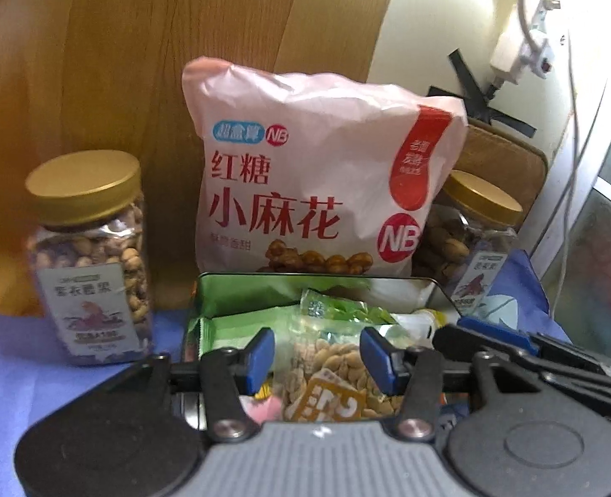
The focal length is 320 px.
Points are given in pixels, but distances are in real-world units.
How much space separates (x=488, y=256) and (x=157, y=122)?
0.336m

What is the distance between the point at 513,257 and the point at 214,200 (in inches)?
19.49

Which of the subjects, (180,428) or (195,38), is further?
(195,38)

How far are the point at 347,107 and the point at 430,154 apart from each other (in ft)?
0.310

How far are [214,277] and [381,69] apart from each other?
0.239 m

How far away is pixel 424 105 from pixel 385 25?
0.091 meters

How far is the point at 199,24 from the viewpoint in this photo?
0.606 ft

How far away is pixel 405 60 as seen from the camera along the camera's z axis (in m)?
0.259

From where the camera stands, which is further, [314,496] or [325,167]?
[325,167]

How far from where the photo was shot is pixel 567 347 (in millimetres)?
142

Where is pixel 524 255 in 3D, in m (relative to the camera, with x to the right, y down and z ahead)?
(0.387, 0.008, 0.458)

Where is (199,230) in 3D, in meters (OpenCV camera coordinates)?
(-0.087, -0.015, 0.247)

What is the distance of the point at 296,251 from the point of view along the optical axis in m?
0.241

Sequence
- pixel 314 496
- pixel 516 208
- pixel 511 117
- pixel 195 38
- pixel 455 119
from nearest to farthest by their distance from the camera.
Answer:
pixel 314 496, pixel 195 38, pixel 455 119, pixel 516 208, pixel 511 117

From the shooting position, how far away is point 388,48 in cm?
24.8

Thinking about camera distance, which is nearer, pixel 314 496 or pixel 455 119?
pixel 314 496

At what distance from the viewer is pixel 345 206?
0.764 feet

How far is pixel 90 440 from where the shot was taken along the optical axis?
0.046m

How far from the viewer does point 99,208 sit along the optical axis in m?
0.164

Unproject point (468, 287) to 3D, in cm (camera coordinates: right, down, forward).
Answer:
(17.7, 4.2, 30.9)

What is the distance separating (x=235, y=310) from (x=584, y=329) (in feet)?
1.861

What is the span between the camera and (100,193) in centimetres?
16.2

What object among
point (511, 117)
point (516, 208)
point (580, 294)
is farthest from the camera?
point (580, 294)
